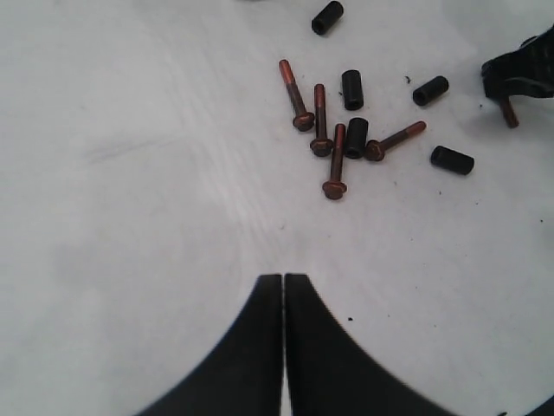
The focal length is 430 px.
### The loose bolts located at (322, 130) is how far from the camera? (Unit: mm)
369 mm.

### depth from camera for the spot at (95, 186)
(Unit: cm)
31.5 cm.

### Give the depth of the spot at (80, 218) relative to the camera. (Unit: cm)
30.4 cm.

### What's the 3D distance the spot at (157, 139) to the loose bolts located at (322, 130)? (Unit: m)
0.137 m.

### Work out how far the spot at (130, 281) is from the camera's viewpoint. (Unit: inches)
11.6 in.

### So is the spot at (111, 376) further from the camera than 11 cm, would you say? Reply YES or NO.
YES.

